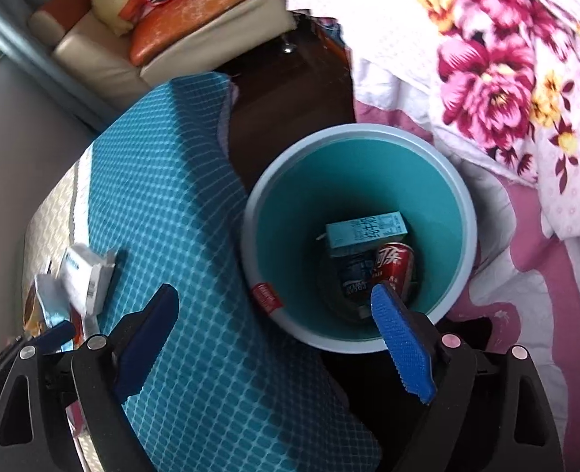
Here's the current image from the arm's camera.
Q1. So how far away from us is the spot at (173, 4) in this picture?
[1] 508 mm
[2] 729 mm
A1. [2]

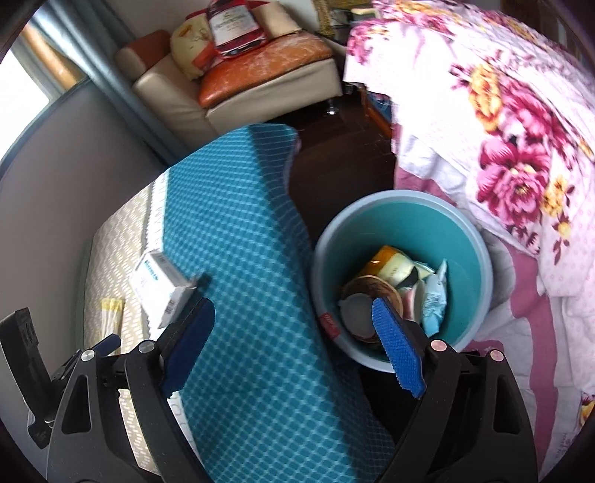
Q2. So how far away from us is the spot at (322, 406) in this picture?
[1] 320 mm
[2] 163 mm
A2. [2]

